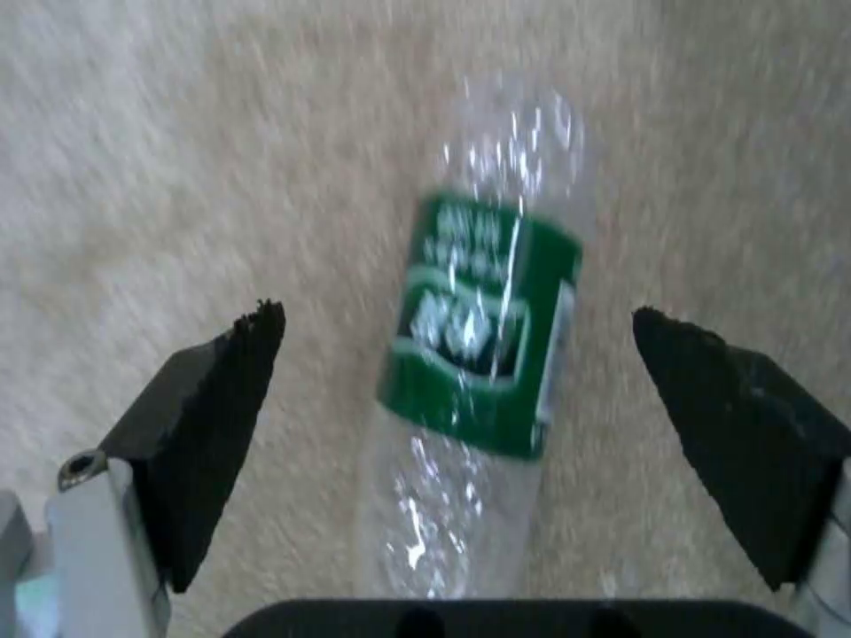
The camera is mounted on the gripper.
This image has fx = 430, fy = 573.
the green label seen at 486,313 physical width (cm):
5
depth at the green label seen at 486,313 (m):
0.13
